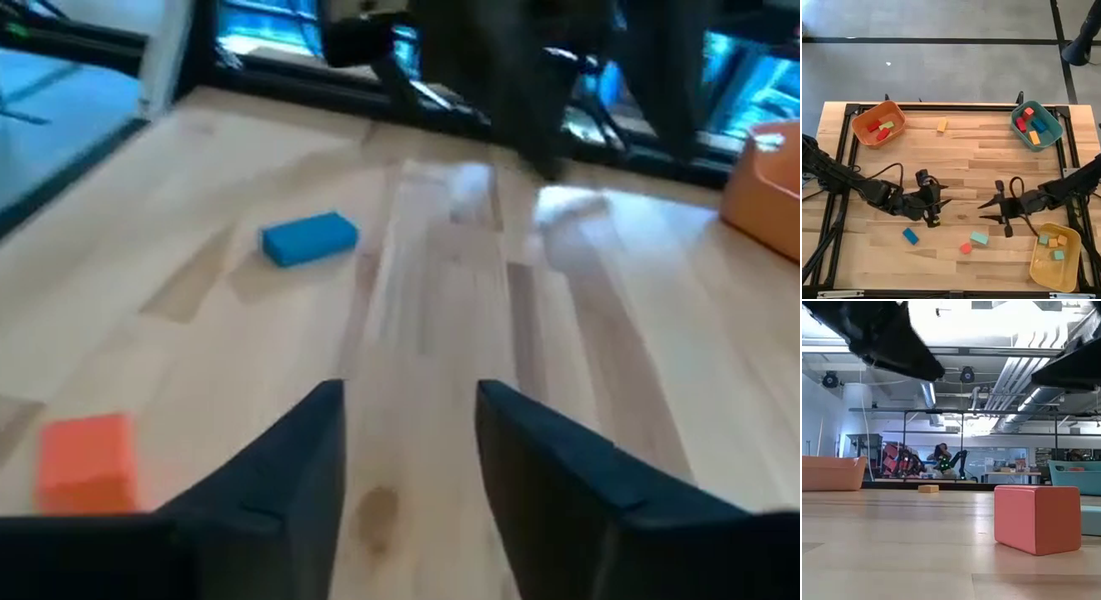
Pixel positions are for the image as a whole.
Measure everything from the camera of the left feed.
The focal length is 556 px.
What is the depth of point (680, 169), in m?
0.559
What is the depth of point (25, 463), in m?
0.224
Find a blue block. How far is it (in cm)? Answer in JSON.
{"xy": [308, 240], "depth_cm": 36.0}
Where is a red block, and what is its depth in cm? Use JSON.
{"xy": [85, 463], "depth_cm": 20.1}
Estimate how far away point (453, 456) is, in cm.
25.9
